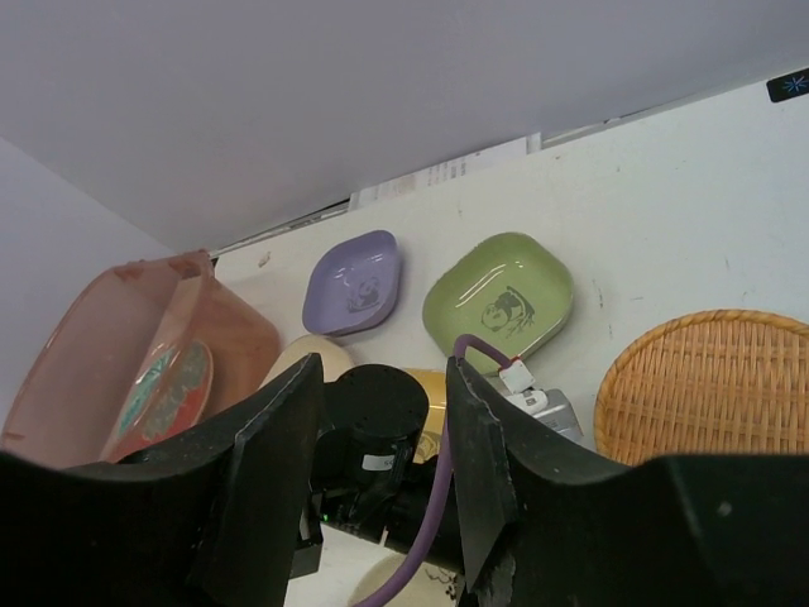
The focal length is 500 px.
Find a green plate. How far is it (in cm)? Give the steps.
Location: (507, 294)
Endpoints: (443, 350), (555, 257)
Size in pixels = √((555 - 443)² + (350 - 257)²) = 146 px
Actual size ≈ 14.4 cm
Depth = focal length × actual size / size in pixels = 500 × 14.4 / 146 = 49.3 cm
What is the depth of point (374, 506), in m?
0.299
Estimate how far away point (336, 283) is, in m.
0.684
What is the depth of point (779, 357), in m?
0.345
